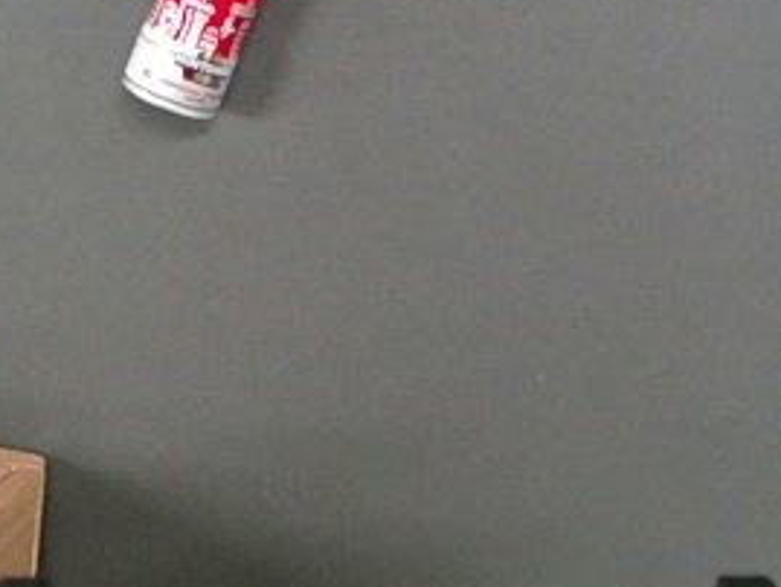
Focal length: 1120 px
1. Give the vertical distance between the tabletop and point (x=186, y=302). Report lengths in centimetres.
0.0
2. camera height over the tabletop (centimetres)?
62.0
